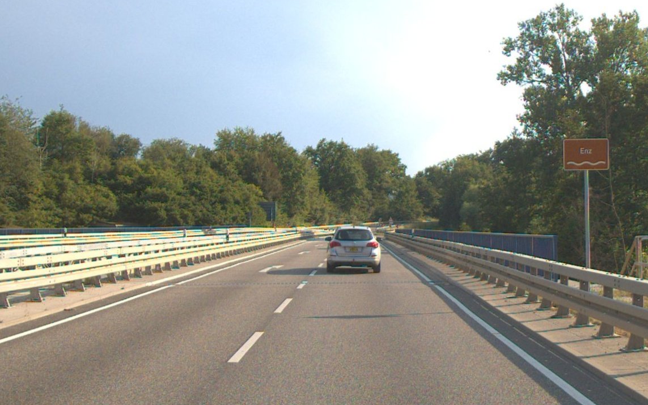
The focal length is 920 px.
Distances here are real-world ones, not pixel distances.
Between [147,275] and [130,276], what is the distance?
167cm

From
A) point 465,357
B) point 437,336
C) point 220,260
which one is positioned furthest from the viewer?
point 220,260

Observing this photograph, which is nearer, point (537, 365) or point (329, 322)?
point (537, 365)

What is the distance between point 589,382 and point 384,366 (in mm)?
2215

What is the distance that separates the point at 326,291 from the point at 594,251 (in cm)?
3920

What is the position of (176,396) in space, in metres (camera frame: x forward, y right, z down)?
(8.13, -1.30, 1.64)

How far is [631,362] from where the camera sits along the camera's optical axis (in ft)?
31.2

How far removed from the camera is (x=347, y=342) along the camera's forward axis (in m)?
12.0

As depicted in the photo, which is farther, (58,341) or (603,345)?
(58,341)

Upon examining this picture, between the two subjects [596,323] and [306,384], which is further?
[596,323]

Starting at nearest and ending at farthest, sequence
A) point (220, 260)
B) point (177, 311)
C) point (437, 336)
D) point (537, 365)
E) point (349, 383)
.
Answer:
1. point (349, 383)
2. point (537, 365)
3. point (437, 336)
4. point (177, 311)
5. point (220, 260)

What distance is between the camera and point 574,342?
1137cm

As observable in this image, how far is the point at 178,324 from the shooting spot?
46.0 feet

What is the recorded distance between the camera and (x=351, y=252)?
1127 inches

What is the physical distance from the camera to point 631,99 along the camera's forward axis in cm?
6225

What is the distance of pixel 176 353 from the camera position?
10903mm

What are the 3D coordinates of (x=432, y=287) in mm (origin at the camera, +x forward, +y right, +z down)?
(22418, 2689, 2004)

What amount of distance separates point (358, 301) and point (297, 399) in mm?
10418

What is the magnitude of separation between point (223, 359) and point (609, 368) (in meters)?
4.27

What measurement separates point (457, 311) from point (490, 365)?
634 centimetres

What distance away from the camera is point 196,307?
16763 mm

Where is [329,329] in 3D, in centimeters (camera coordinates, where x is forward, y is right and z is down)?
(1342, 8, 178)

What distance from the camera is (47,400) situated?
8.02 metres
